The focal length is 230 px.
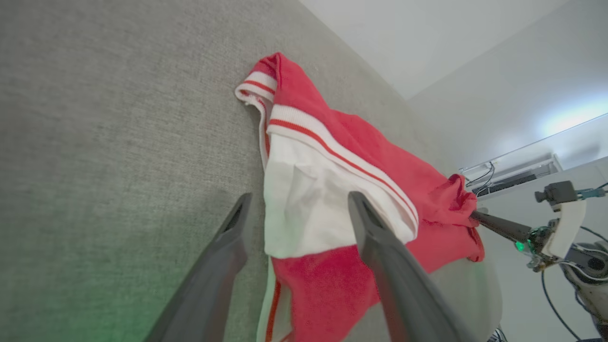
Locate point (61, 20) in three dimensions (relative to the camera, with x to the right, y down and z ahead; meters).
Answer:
(-0.107, -0.063, 0.098)

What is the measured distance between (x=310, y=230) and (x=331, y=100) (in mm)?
141

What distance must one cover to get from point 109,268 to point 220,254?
0.160 feet

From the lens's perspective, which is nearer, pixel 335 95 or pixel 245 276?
pixel 245 276

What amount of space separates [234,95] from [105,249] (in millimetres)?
101

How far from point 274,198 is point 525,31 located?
86.7 cm

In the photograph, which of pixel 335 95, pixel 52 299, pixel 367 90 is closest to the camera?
pixel 52 299

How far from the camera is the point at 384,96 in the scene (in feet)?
1.118

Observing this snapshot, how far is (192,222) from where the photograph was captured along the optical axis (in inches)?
4.19

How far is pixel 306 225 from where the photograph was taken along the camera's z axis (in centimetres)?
12.1

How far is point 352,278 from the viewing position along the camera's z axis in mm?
136

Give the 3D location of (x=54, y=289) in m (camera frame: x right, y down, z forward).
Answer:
(-0.082, 0.043, 0.072)

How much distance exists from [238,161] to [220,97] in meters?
0.041

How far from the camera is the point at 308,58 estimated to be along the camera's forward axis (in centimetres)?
22.7

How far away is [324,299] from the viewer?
0.399 feet

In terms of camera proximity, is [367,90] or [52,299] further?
[367,90]

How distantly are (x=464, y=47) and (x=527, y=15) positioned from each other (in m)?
0.157

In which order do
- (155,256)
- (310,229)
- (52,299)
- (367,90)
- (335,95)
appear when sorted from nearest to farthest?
(52,299)
(155,256)
(310,229)
(335,95)
(367,90)

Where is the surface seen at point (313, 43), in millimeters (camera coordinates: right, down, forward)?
(12, -126, 253)

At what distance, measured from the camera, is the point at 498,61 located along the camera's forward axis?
2.279 ft

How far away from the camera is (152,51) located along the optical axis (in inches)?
4.81

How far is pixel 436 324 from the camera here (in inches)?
2.07

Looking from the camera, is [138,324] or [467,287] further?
[467,287]
